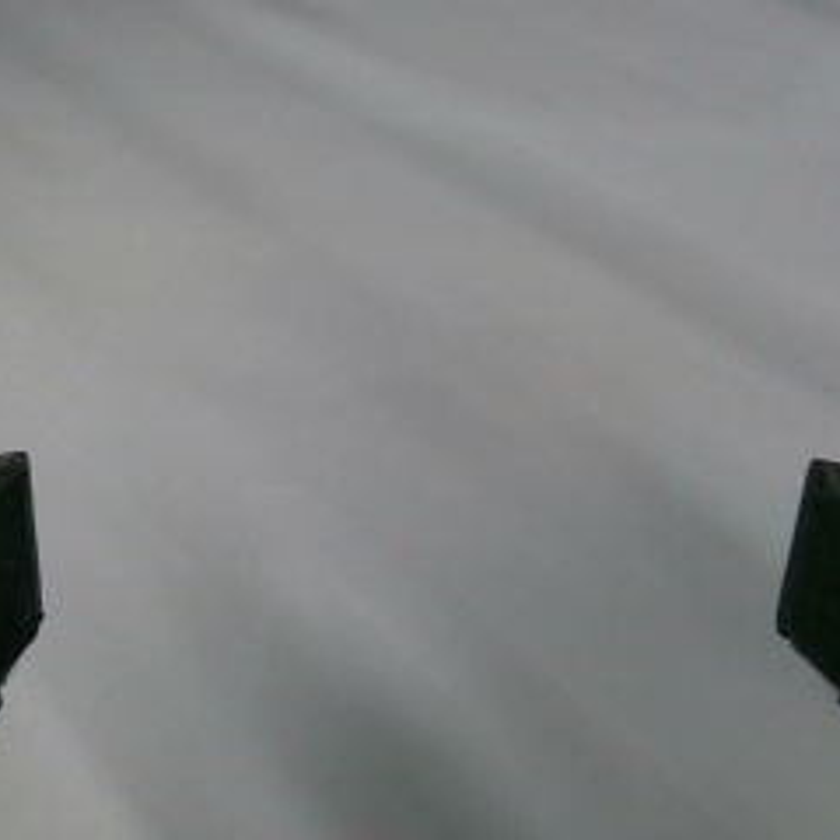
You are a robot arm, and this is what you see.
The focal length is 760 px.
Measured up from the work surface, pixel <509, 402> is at 0.0 inches.
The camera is 5.6 inches above the work surface.
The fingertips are 1.7 inches off the work surface.
